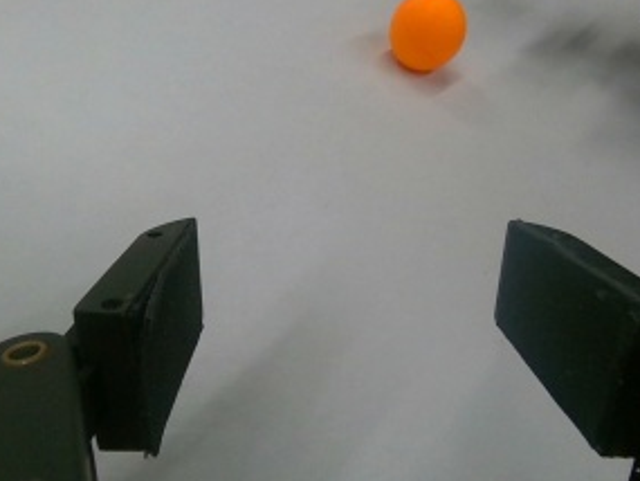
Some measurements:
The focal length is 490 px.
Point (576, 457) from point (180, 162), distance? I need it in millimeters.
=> 170 millimeters
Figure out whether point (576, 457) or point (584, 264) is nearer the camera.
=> point (584, 264)
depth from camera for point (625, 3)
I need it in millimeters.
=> 415 millimeters
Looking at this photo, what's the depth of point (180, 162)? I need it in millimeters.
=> 189 millimeters
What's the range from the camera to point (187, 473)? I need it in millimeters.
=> 123 millimeters
